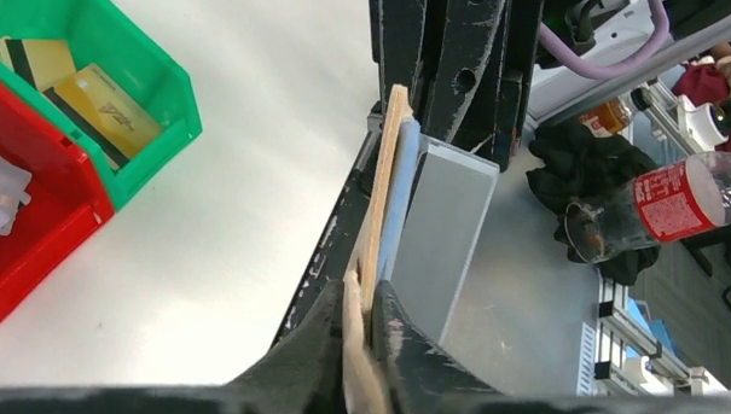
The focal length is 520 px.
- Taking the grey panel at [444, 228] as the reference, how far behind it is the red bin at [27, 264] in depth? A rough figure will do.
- About 155 millimeters
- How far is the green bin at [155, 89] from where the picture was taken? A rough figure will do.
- About 479 millimeters
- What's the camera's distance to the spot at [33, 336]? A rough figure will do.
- About 391 millimeters
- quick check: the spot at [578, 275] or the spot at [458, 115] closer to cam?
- The spot at [458, 115]
